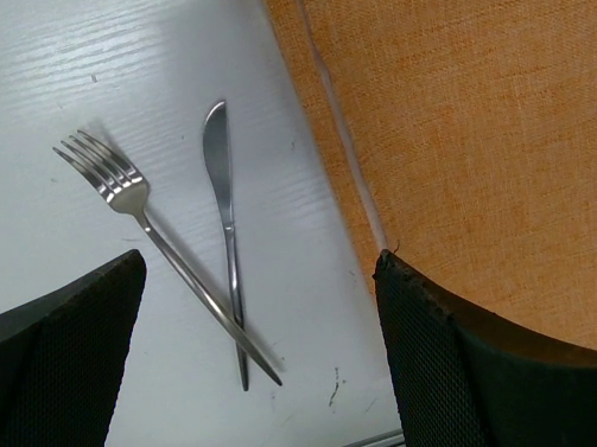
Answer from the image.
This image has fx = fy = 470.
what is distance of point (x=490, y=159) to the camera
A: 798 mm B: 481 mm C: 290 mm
C: 290 mm
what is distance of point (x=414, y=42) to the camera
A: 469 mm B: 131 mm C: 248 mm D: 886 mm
C: 248 mm
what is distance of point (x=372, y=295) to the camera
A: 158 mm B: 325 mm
B: 325 mm
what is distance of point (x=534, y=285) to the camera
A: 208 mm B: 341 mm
B: 341 mm
